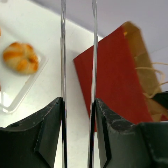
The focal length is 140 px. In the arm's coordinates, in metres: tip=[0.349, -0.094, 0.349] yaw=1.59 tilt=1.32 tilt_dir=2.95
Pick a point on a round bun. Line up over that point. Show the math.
Round bun: at (20, 57)
Where the gripper would land: (8, 122)
Offset right in the image ~ -0.014 m (measured parallel to the ground, though from here the point appears right of the landing spot)
Offset up in the image ~ 0.180 m
Image right, in the arm's axes = (cos(yaw), sin(yaw)) = (cos(1.59), sin(1.59)) = (-0.019, 1.000)
Image up, in the arm's axes = (-sin(yaw), cos(yaw)) = (-1.000, -0.019)
Move = offset right * image right + offset up * image up = -0.014 * (-0.019, 1.000) + 0.180 * (-1.000, -0.019) = (-0.180, -0.017) m
Target = tip + move = (0.349, -0.094) + (-0.180, -0.017) = (0.169, -0.111) m
Length of the move = sqrt((-0.180)**2 + (-0.017)**2) = 0.181 m
Lined up before moving (within 0.02 m)? 0.181 >= 0.02, so no
